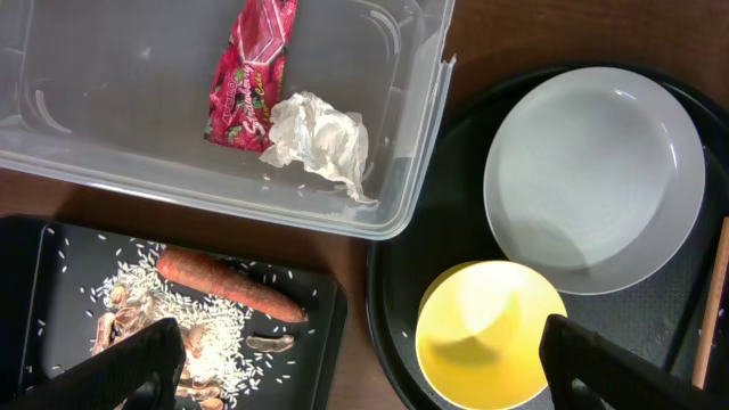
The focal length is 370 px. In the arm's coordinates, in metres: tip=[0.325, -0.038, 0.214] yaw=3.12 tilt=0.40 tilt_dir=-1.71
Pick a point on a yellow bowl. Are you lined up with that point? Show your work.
Yellow bowl: pixel (490, 301)
Spot straight below the gripper: (351, 229)
Error right in the picture ~ 0.121 m
Error up in the picture ~ -0.062 m
Picture right, in the arm's axes = (cos(yaw), sin(yaw)) = (cos(3.12), sin(3.12)) = (-1.000, 0.022)
Picture up, in the arm's axes = (-sin(yaw), cos(yaw)) = (-0.022, -1.000)
Move = error right * picture right + error up * picture up = 0.121 * (-1.000, 0.022) + (-0.062) * (-0.022, -1.000) = (-0.120, 0.065) m
Target = tip + move = (0.325, -0.038) + (-0.120, 0.065) = (0.205, 0.027) m
Distance to move = sqrt((-0.120)**2 + 0.065**2) = 0.136 m
Lined up (within 0.02 m)? 0.136 >= 0.02, so no
